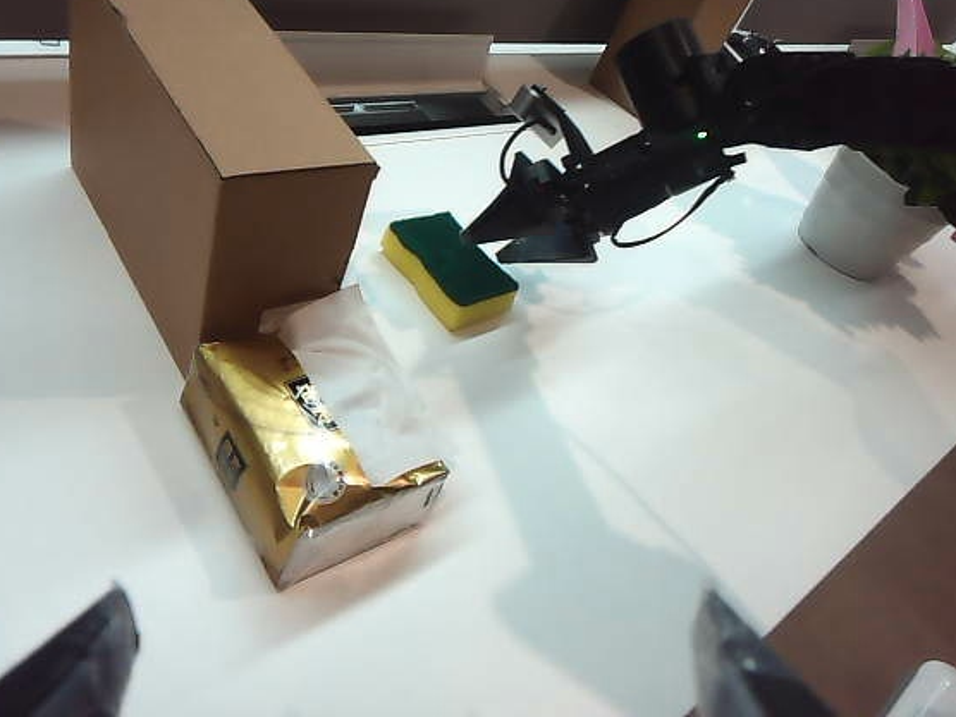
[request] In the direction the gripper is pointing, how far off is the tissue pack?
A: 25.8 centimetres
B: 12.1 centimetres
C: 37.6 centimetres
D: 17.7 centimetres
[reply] A: 25.8 centimetres
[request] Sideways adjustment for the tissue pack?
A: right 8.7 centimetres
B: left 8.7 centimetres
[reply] B: left 8.7 centimetres
